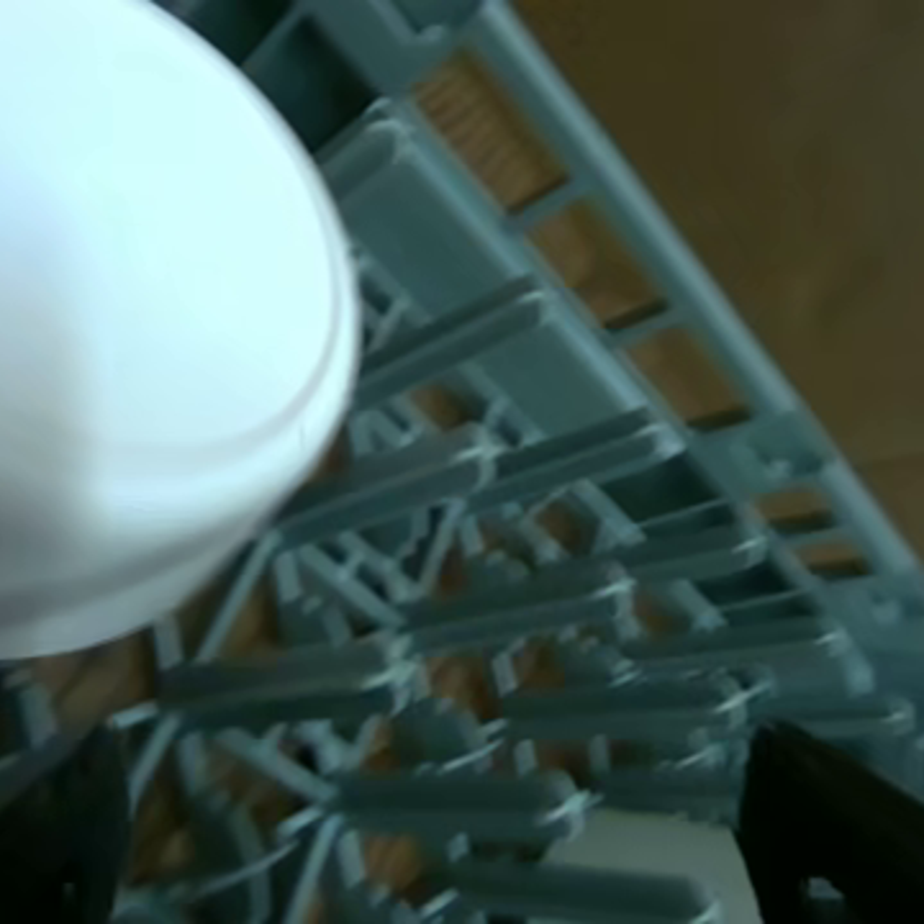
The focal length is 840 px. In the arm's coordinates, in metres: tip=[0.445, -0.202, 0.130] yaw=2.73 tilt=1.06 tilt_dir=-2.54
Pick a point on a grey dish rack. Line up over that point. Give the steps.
Grey dish rack: pixel (701, 637)
Spot straight below the gripper: (266, 772)
Error right in the image: about 0.236 m
Error up in the image: about 0.059 m
Image right, in the arm's axes = (cos(yaw), sin(yaw)) = (cos(2.73), sin(2.73)) = (-0.916, 0.400)
Image up, in the arm's axes = (-sin(yaw), cos(yaw)) = (-0.400, -0.916)
Move = error right * image right + error up * image up = 0.236 * (-0.916, 0.400) + 0.059 * (-0.400, -0.916) = (-0.240, 0.040) m
New position = tip + move = (0.445, -0.202) + (-0.240, 0.040) = (0.205, -0.162) m
Distance to move = sqrt((-0.240)^2 + 0.040^2) = 0.243 m
Lined up already (within 0.02 m)? 0.243 >= 0.02, so no
